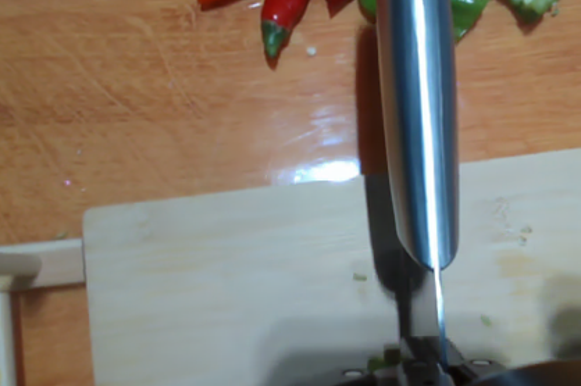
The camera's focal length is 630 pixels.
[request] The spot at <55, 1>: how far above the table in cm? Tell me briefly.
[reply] Its height is 0.0 cm.
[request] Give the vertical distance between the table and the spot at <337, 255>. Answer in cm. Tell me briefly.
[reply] Its height is 1.6 cm.
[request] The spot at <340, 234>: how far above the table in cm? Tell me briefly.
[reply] It's 1.6 cm up.
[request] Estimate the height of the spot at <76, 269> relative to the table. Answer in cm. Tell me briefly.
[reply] Its height is 1.5 cm.
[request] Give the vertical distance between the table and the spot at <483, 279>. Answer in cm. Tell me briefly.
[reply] Its height is 1.6 cm.
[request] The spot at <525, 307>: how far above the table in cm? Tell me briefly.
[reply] It's 1.6 cm up.
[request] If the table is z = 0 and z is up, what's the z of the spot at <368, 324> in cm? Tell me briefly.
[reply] Its height is 1.7 cm.
